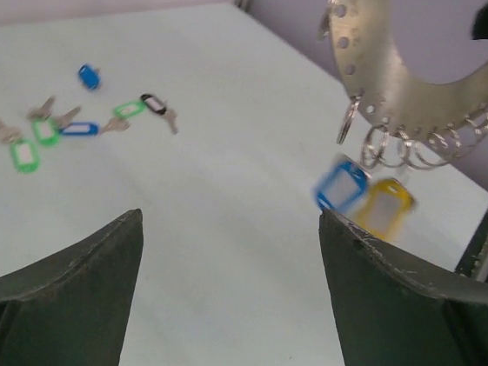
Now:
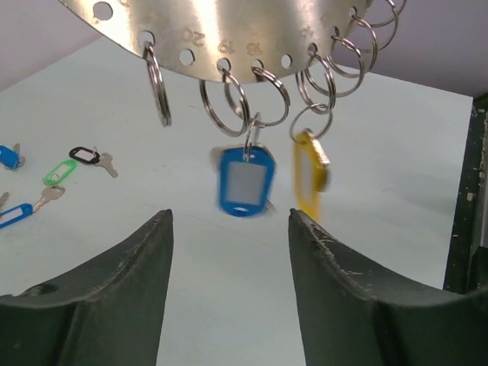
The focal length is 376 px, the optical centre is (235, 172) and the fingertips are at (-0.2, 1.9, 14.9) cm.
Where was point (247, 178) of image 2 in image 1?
[344, 187]
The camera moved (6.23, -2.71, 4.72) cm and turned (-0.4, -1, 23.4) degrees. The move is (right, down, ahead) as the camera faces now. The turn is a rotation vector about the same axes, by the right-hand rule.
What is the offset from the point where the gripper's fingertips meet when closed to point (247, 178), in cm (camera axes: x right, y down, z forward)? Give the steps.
In image 1: (344, 187)
Lens distortion: small
With the camera's turn undone = (344, 187) rotated by (0.4, 1, -23.4) degrees = (347, 138)
Disparity in x = 347 - 247 = 100 px
Pixels from centre = 347 - 235 = 112 px
Depth = (focal length * move right - pixels from centre * move ahead) / disparity = (376 * 6.23 - 112 * 4.72) / 100 = (2342.48 - 528.64) / 100 = 1813.84 / 100 = 18.1 cm
Right of the camera = (x - centre x) * depth / focal length = (247 - 235) * 18.1 / 376 = 0.6 cm
Down from the camera = (y - centre y) * depth / focal length = (178 - 172) * 18.1 / 376 = 0.3 cm
From the fingertips = (right, down, depth) - fingertips = (0.6, 0.3, 18.1) - (-0.2, 1.9, 14.9) = (0.8, -1.6, 3.2) cm
Between the fingers? no
